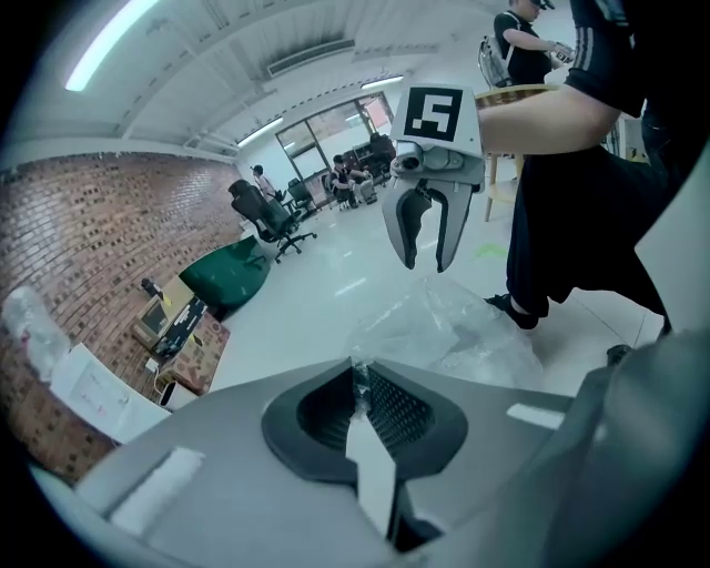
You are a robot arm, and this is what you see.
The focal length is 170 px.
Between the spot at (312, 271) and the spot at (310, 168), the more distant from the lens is the spot at (310, 168).
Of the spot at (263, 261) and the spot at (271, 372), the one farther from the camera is the spot at (263, 261).
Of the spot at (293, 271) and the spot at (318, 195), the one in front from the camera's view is the spot at (293, 271).
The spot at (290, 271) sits 1.7 m from the camera.
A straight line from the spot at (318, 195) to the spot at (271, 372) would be 4.3 m long.
